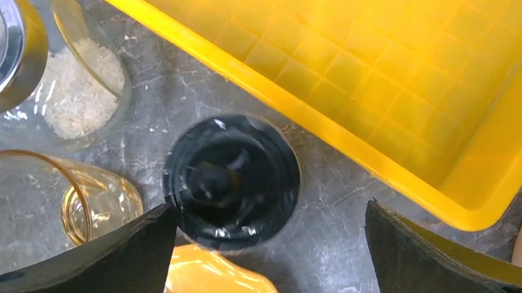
In the gripper's forward direction, the gap from the tips to the black-lidded jar at 232,170 measures 1.3 centimetres.
The yellow tray at 431,67 lies roughly 18.3 centimetres from the fingertips.
Lining my fingers up with the black-lidded jar at 232,170 takes a sideways move of 1.6 centimetres to the left.
